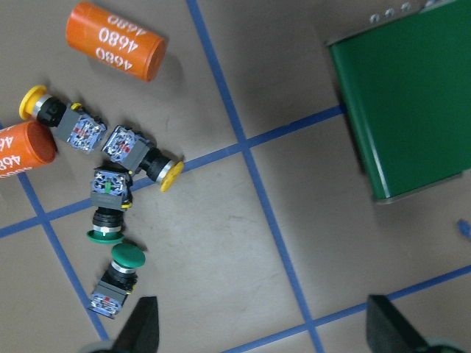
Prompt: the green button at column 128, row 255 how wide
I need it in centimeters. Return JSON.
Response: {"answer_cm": 3.5}

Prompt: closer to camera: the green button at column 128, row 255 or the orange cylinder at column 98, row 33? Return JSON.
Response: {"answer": "orange cylinder"}

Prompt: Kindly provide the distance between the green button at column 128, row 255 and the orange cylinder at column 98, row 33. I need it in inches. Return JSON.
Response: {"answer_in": 8.8}

